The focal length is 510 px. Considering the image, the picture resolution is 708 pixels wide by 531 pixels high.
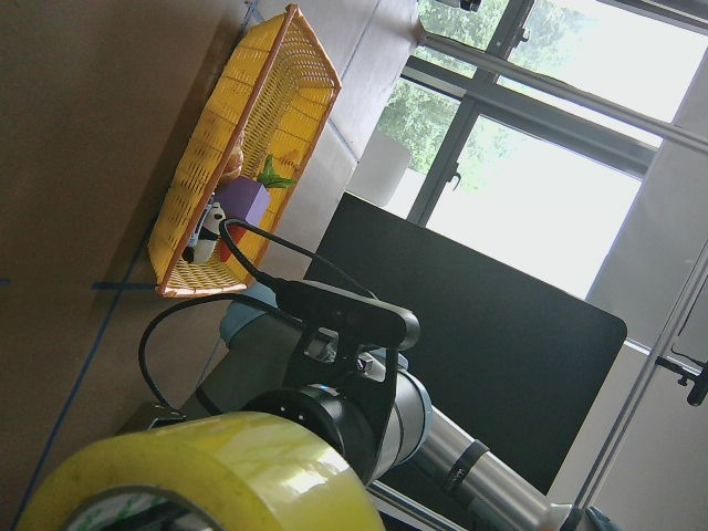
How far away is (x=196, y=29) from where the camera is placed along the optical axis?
0.587 meters

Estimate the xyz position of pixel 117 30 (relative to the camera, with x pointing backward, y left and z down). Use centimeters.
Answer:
(-48.4, 22.3, -22.5)

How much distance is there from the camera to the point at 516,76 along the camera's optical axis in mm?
1341

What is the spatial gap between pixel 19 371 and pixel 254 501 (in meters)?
0.534

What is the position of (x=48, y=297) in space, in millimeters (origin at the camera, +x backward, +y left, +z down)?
(-561, 334, 31)

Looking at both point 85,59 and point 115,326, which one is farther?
point 115,326

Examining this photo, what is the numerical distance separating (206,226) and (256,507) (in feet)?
1.926

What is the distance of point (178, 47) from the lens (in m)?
0.573

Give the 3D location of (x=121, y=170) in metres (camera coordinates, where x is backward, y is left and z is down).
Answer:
(-0.578, 0.262, -0.110)

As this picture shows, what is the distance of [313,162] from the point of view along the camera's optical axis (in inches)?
44.64

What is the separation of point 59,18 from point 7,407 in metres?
0.421

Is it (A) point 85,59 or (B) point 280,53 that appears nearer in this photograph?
(A) point 85,59

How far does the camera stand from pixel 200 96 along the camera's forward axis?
650 millimetres

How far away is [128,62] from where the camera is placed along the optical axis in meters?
0.515

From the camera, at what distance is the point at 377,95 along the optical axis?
53.36 inches

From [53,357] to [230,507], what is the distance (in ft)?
1.828

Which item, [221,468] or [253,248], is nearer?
[221,468]

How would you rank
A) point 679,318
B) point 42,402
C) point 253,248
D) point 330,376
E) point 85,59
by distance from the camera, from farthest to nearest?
point 679,318 > point 253,248 > point 42,402 > point 85,59 > point 330,376

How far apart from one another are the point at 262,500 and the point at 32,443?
639mm

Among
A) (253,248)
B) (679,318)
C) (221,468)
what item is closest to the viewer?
(221,468)

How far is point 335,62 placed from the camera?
1.000 metres

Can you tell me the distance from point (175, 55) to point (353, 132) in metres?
0.765

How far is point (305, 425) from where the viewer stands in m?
0.284
